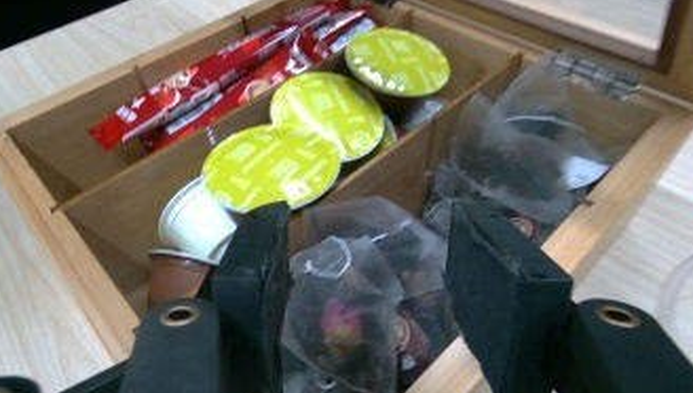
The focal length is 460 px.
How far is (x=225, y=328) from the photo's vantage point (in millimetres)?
71

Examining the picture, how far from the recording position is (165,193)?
0.20 m

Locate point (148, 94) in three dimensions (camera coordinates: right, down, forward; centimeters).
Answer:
(-9.3, -4.8, 21.2)

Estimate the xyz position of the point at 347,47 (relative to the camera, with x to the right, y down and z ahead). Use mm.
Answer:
(0, -75, 233)

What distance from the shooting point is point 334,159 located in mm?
178

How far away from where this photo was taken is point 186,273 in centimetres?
17.1

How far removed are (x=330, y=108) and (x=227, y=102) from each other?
5.1 cm

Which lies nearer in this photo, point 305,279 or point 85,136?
point 305,279

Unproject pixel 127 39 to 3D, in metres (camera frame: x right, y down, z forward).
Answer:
(-0.197, -0.141, 0.406)

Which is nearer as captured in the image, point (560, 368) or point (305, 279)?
point (560, 368)

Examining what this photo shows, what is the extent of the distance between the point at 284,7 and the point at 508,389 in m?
0.26

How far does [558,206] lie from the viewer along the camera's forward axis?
0.570 ft

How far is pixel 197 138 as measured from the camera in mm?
199

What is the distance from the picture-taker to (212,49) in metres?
0.26

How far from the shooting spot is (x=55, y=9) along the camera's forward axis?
0.59 meters

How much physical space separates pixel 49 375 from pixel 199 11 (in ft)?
1.14

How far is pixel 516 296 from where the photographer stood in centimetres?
6.9

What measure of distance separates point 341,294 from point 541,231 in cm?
8.1

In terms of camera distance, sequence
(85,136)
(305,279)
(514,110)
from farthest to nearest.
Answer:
(85,136) > (514,110) > (305,279)

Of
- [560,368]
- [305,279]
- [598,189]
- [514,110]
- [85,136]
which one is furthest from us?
[85,136]

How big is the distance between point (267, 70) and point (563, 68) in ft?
0.47

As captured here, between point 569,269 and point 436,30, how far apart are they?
0.529 ft
